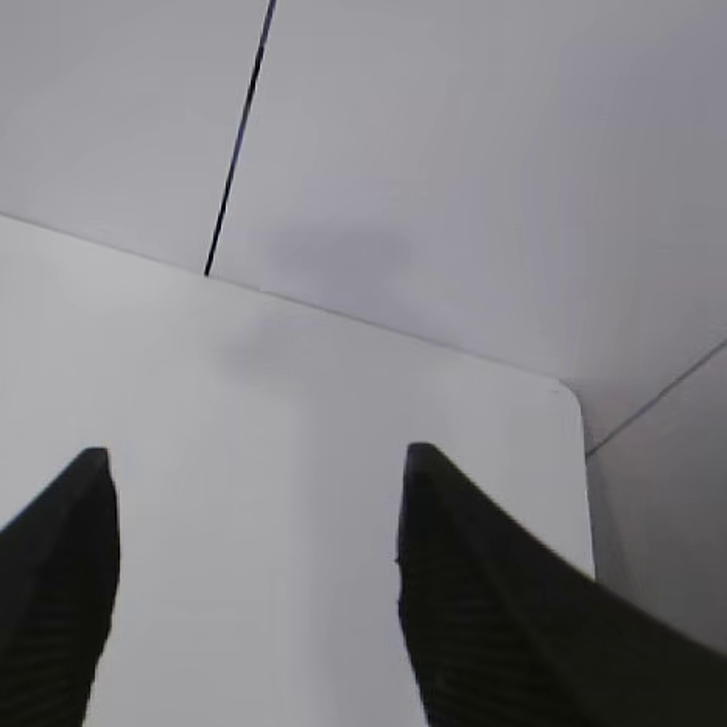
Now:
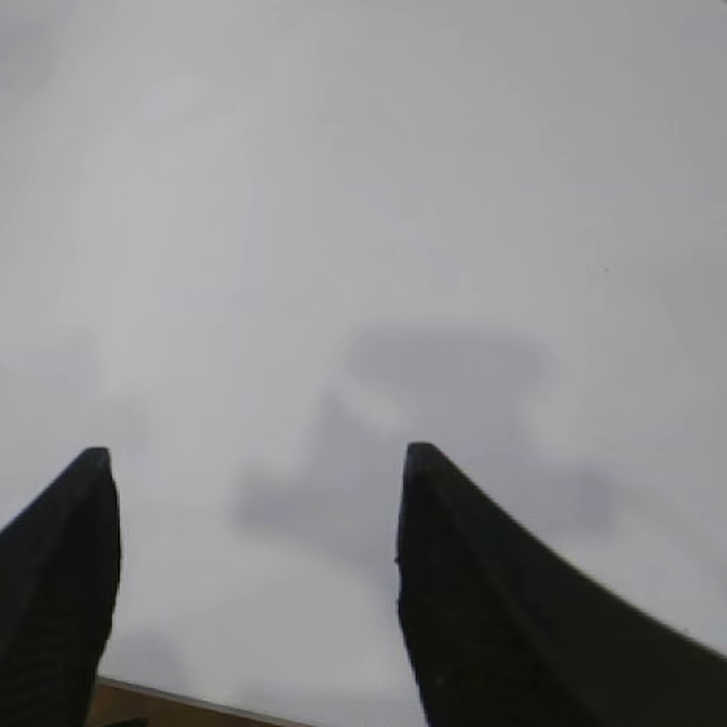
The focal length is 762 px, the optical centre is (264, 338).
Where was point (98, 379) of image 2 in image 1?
out of view
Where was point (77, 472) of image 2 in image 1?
on the gripper
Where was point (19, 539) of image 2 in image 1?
on the gripper
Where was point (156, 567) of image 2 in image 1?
out of view
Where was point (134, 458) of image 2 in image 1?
out of view
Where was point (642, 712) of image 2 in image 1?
on the gripper
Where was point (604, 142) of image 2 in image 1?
hidden
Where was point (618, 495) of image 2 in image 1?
out of view
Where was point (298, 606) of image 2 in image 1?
out of view
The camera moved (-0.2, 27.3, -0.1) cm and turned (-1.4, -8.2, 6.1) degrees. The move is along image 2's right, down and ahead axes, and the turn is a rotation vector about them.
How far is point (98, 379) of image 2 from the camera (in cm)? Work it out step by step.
In image 1: out of view, so can't triangulate
Depth by eye ≈ 39.3 cm
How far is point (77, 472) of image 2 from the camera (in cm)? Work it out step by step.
In image 1: it moves with the camera, so can't triangulate
Depth by eye ≈ 10.6 cm
